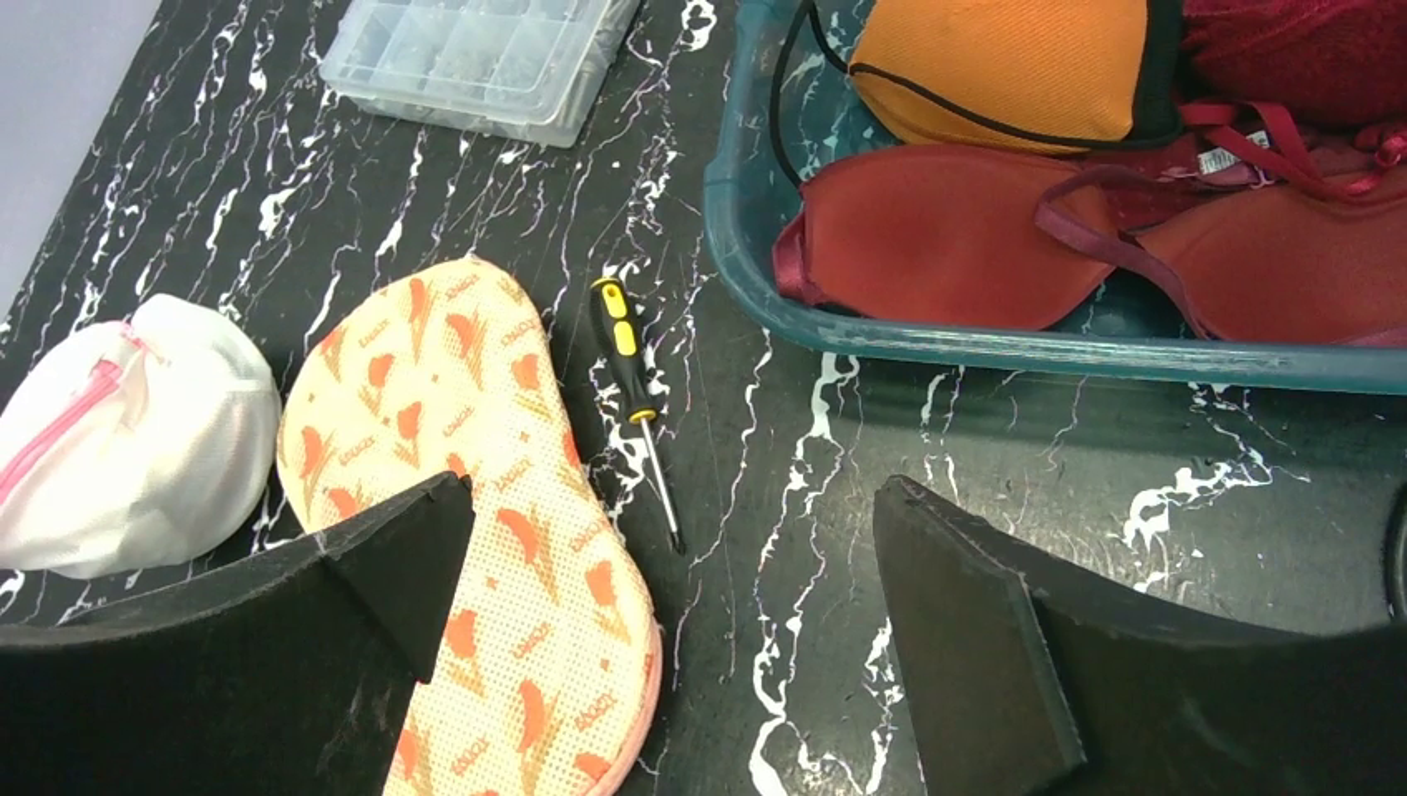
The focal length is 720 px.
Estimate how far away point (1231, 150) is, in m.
0.310
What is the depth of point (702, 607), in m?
0.358
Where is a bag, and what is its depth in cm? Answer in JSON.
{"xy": [138, 422], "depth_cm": 39.9}
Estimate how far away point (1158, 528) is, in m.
0.307
